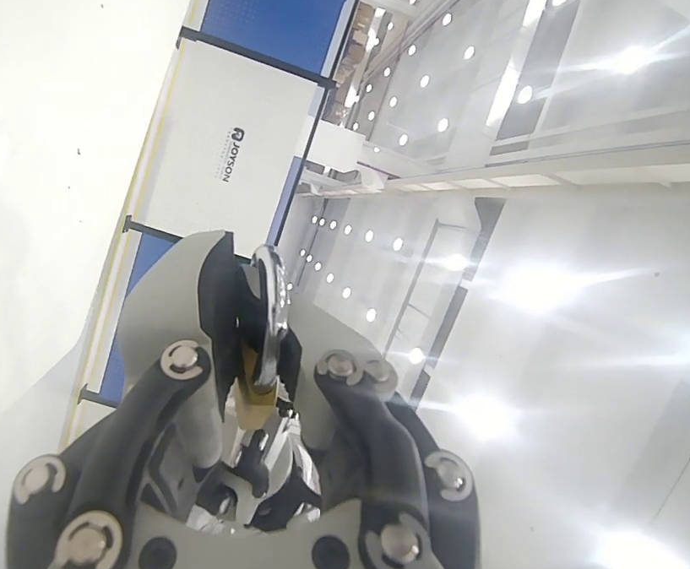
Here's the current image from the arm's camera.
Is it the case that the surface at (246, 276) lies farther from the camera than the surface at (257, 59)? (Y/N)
N.
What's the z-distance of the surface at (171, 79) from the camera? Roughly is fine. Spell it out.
Two hundred seventy-six centimetres.
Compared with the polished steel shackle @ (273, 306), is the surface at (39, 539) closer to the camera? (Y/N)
Y.
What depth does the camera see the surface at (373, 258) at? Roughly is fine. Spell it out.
Six hundred seventeen centimetres.
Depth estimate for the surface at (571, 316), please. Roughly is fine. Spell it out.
Four hundred thirty-five centimetres.
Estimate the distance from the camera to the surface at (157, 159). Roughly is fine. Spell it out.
Two hundred eighty-four centimetres.
